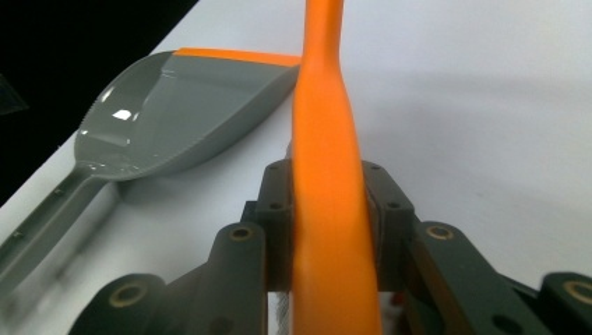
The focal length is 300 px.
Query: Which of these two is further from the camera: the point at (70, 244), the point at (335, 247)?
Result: the point at (70, 244)
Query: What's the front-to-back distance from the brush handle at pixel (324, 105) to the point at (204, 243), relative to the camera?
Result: 0.084 m
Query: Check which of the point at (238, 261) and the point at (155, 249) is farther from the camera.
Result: the point at (155, 249)
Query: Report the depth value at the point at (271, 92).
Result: 0.195 m
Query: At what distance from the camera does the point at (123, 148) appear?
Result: 0.243 m
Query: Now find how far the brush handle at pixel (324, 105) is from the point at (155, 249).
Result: 0.153 m
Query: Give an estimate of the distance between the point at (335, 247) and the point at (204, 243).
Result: 0.119 m
